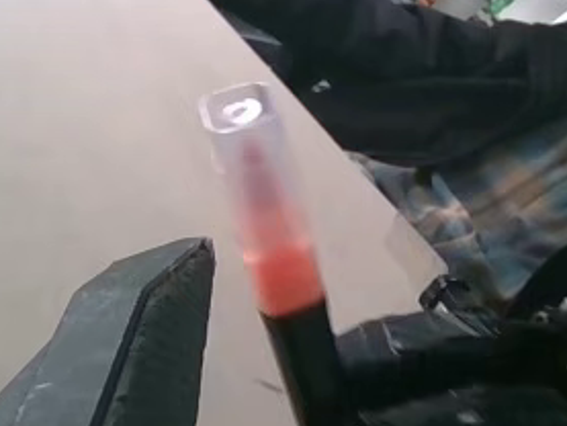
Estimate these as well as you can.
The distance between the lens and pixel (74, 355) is 2.9 inches.
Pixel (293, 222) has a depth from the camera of 4.7 inches.
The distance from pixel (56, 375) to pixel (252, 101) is 2.2 inches.
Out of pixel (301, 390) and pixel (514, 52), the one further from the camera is pixel (514, 52).
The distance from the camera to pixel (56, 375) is 2.8 inches.
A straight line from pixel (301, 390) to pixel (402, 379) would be 1.3 inches long.
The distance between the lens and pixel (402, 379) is 6.2 inches.
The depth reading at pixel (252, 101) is 4.6 inches.
